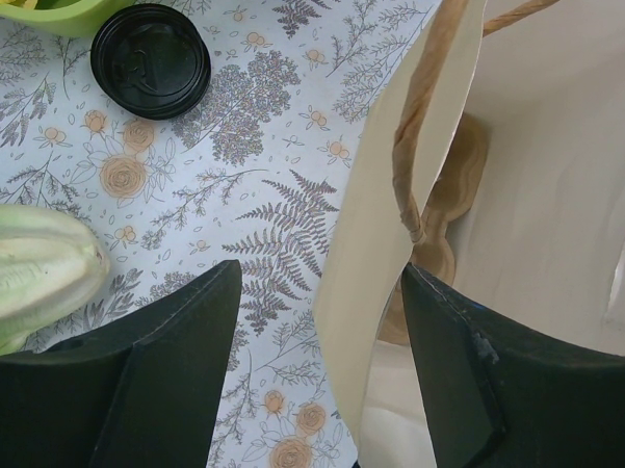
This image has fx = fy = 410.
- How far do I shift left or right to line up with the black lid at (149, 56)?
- Estimate: 0.151 m left.
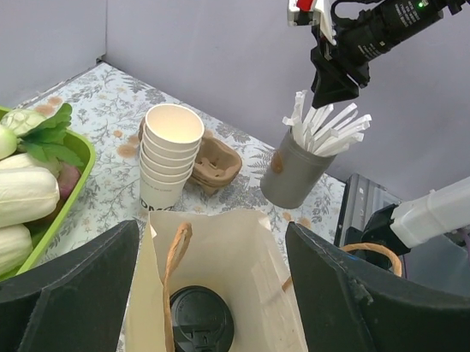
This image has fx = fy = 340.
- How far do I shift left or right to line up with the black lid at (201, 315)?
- Estimate: 0.014 m left.
